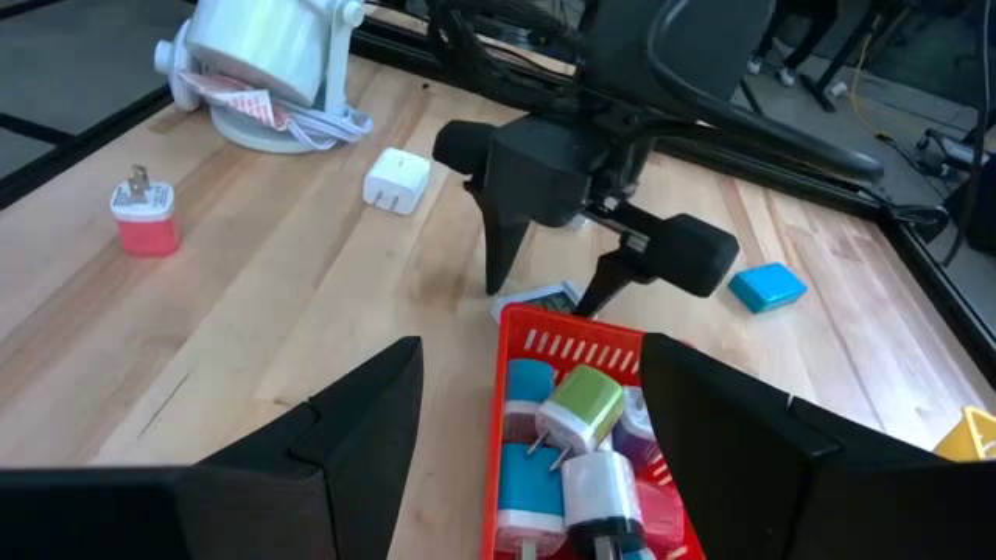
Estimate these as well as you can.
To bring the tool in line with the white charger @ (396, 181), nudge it left.
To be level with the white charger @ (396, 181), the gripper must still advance 278 mm.
